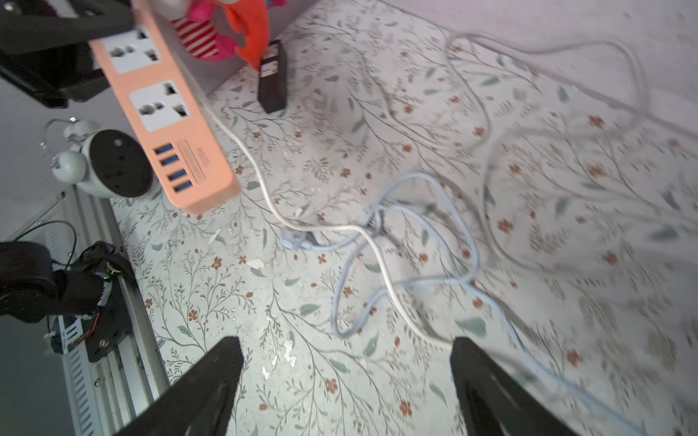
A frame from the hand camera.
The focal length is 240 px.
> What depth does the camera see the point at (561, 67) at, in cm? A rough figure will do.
39cm
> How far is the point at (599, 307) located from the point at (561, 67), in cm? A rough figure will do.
35cm
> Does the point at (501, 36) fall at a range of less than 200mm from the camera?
no
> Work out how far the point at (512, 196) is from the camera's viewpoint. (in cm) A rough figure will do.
33cm
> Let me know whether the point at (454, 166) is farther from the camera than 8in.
yes
